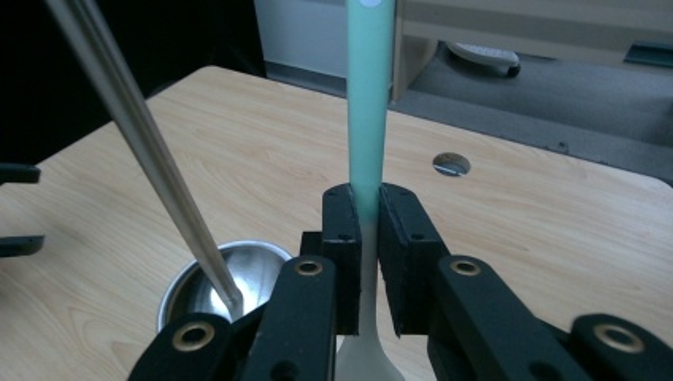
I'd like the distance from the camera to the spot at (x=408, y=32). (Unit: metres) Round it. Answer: 1.43 m, roughly.
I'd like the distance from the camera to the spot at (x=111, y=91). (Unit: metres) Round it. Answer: 0.17 m, roughly.
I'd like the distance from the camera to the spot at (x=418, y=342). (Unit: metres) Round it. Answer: 0.30 m, roughly.
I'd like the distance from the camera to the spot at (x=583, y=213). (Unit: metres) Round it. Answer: 0.39 m, roughly.
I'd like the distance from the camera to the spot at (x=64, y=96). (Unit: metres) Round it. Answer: 1.32 m, roughly.
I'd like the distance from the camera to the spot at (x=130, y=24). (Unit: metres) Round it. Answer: 1.44 m, roughly.
